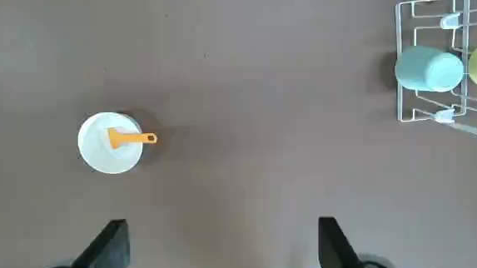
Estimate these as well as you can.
What gripper opening do I need for the blue cup? No need to be exact.
About 69mm
Can u tell how long the blue cup is
No need to be exact.
About 111mm
